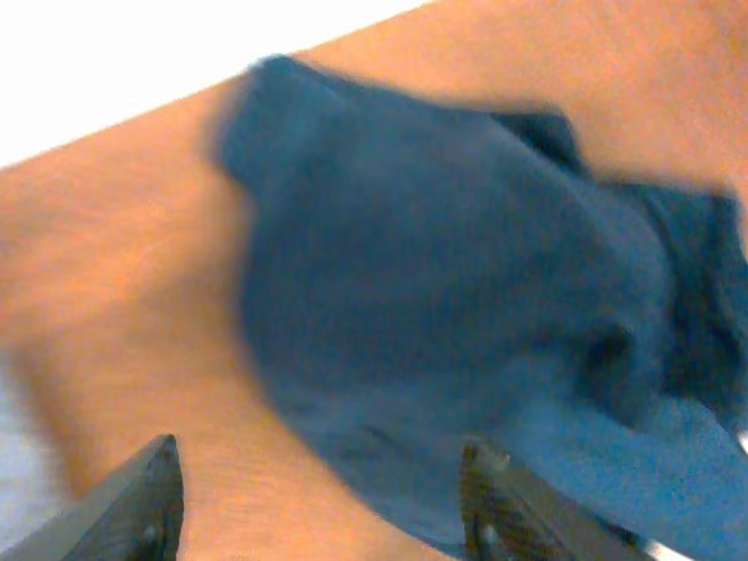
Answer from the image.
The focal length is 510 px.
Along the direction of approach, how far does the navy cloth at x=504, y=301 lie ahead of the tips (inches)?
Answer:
8.0
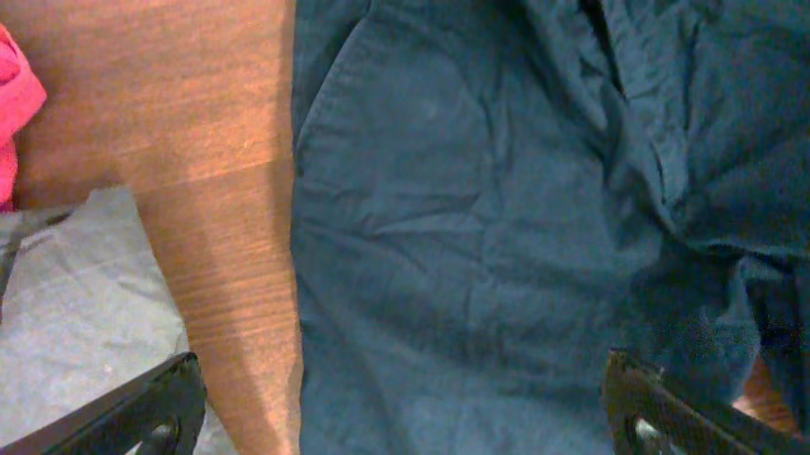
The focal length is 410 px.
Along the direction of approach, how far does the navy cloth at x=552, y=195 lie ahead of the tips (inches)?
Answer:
7.2
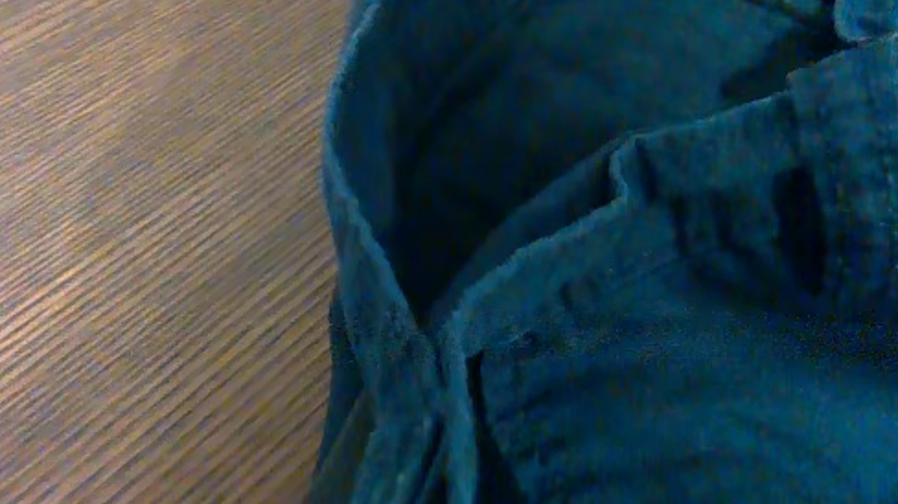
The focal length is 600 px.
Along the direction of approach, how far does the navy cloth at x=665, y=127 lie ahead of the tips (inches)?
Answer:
2.5
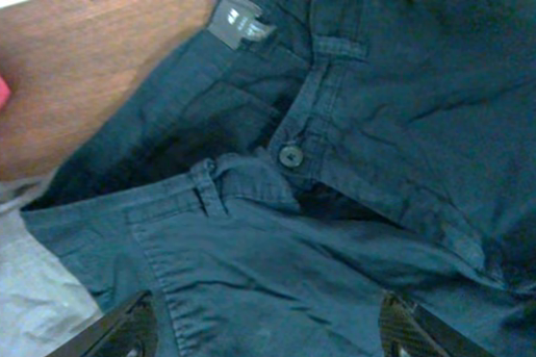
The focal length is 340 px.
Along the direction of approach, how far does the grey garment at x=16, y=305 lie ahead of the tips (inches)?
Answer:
3.8
